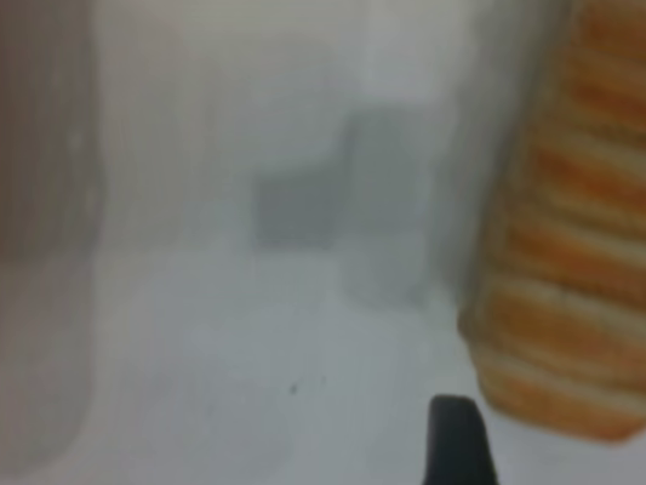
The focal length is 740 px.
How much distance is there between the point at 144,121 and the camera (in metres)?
0.194

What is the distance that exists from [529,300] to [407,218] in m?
0.044

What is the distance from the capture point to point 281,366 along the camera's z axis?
0.218m

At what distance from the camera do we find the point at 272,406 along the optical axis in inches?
8.77

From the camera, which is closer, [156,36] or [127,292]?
[156,36]

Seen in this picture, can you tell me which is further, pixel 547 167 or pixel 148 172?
pixel 148 172

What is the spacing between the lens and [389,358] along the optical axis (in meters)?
0.218

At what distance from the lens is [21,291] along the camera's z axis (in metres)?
0.209

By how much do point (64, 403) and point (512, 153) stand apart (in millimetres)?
147

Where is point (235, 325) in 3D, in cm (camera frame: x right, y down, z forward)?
(-2.5, 2.4, 21.4)

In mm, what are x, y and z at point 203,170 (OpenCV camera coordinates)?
(-32, -19, 198)

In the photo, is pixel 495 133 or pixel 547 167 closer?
pixel 547 167

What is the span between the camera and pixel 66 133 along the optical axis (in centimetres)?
19.5

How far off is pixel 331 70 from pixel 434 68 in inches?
1.04

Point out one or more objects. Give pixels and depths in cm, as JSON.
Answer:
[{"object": "bread", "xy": [605, 237], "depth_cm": 16.4}]

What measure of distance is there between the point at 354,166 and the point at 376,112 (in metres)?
0.015

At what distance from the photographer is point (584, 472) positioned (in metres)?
0.233

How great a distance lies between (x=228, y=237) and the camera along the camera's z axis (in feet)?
0.671
